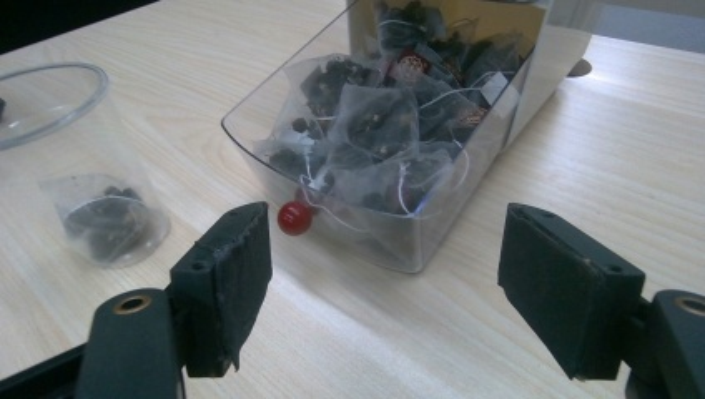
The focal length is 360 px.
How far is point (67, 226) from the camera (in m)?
0.176
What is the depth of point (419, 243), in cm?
16.3
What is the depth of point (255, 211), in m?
0.093
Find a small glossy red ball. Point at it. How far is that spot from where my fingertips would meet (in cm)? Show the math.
Where the fingertips would meet: at (380, 227), depth ≈ 11.2 cm
Small glossy red ball: at (295, 218), depth ≈ 17.7 cm
Ahead = object depth − fingertip depth = 17.7 − 11.2 = 6.5 cm
Right of the fingertips ≈ -3.6 cm
Down from the fingertips ≈ 0.1 cm
Distance = √(ahead² + right² + down²) = √(6.5² + (-3.6)² + 0.1²) = 7.4 cm
